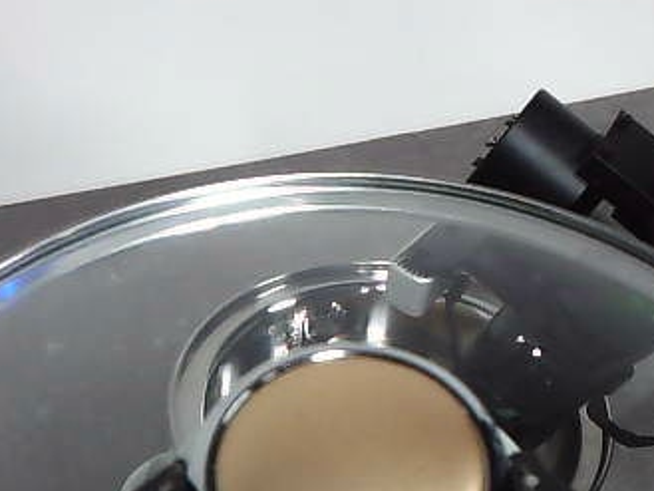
**Question:** What's the range from the camera to the point at (112, 36)? Report lengths in centimeters.
**Answer:** 78.3 cm.

**Question:** What's the range from the camera to the point at (74, 360)? Report lengths in centimeters.
**Answer:** 21.3 cm.

**Question:** What's the range from the camera to the point at (488, 305)? Report lengths in centimeters.
**Answer:** 23.6 cm.

**Question:** What's the range from the camera to the point at (609, 289)? Report lengths in centimeters.
**Answer:** 22.8 cm.

**Question:** What's the range from the camera to the point at (211, 464)? Report lengths in centimeters.
**Answer:** 11.7 cm.

**Question:** What's the range from the camera to the point at (150, 78)? Report lengths in centimeters.
**Answer:** 82.3 cm.

**Question:** What is the distance between the camera and the point at (488, 40)? Report lengths in centimeters.
**Answer:** 94.0 cm.

